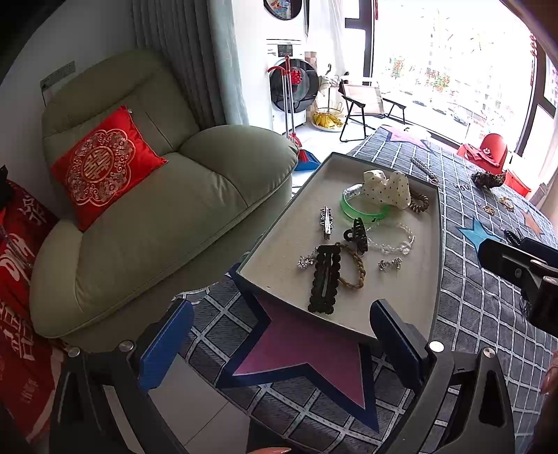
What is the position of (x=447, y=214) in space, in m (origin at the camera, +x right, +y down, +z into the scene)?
(0.300, -0.044, 0.303)

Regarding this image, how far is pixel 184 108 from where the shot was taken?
795mm

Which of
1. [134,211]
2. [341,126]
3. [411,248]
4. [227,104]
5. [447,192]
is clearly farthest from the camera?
[341,126]

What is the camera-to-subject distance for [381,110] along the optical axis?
1.456 meters

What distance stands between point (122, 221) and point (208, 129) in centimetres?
50.2

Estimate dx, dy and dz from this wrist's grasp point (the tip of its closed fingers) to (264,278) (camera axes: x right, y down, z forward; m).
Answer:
(-0.020, 0.010, 0.114)

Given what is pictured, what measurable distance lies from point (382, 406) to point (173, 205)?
566mm

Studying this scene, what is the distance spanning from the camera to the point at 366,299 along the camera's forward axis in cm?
22.0

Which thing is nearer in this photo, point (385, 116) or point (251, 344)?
point (251, 344)

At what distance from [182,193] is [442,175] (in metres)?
0.649

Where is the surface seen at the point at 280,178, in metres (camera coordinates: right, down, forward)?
(-0.001, -0.164, 0.571)

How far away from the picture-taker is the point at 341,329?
17.9 centimetres

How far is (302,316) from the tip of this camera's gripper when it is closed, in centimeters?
8.5

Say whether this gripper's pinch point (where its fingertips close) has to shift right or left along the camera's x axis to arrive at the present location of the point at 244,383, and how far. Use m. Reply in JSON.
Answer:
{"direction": "left", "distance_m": 0.034}

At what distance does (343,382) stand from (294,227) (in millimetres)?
201

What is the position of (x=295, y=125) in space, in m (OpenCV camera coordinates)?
(0.136, -1.080, 1.858)

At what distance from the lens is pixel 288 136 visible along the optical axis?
1.258m

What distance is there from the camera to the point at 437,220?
262 millimetres

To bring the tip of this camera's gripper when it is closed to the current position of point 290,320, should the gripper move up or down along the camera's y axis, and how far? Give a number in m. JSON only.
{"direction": "down", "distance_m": 0.050}

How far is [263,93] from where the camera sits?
0.982 m

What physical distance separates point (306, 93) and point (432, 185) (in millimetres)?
1710

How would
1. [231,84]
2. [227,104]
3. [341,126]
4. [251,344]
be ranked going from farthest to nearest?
[341,126], [227,104], [231,84], [251,344]

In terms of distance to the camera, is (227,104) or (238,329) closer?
(238,329)

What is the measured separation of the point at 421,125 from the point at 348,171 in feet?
6.811

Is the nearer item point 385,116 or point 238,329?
point 238,329

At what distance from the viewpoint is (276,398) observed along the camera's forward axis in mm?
160

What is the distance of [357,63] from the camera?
1.486 metres
